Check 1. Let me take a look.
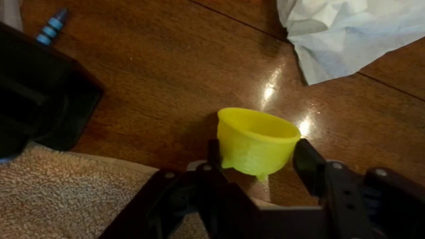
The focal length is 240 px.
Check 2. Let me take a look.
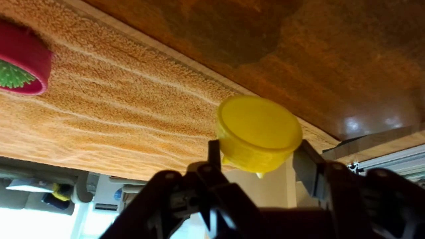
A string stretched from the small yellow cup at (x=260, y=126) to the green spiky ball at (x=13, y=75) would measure 191 mm.
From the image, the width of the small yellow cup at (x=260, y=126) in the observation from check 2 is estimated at 51 mm.
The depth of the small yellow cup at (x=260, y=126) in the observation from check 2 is 155 mm.
